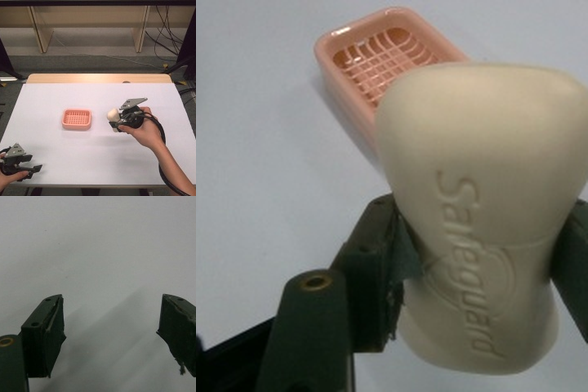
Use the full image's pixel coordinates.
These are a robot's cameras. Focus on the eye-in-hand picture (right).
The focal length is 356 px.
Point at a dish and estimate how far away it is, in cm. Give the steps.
Pixel: (379, 62)
Opposite edges: (333, 108), (423, 19)
Span in the image = √((423 - 333)² + (108 - 19)²) = 127 px
Physical span ≈ 9.8 cm
Depth = focal length · physical span / span in the image = 356 · 9.8 / 127 = 27.5 cm
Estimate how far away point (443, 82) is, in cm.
7.2
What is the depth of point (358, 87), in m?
0.26
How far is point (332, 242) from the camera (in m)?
0.22
